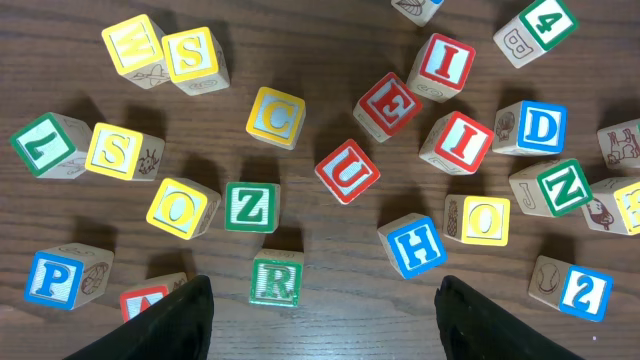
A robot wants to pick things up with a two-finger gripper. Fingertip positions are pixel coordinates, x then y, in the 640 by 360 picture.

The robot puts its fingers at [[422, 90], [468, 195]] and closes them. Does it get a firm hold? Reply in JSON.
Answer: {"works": false, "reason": "blocked"}

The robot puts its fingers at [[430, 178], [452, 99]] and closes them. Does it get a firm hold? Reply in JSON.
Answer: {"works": false, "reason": "blocked"}

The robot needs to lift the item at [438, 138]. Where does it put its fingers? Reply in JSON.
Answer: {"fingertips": [[401, 179], [487, 107]]}

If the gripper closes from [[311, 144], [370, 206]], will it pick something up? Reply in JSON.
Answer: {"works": true}

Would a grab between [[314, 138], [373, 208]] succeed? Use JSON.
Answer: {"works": true}

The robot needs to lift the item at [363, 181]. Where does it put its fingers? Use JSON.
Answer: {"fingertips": [[342, 214], [346, 131]]}

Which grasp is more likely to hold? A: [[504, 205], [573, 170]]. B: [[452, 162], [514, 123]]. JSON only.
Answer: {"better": "A", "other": "misses"}

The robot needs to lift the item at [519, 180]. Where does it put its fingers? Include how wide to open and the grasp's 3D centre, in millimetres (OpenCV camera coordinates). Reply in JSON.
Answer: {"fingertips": [[513, 234], [577, 154]], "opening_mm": 73, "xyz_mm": [156, 9, 224]}

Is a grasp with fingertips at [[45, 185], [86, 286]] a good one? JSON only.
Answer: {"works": false, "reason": "finger_hits_object"}

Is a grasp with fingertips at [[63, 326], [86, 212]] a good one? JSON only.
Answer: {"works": true}

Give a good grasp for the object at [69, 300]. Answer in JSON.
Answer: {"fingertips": [[78, 315], [90, 226]]}

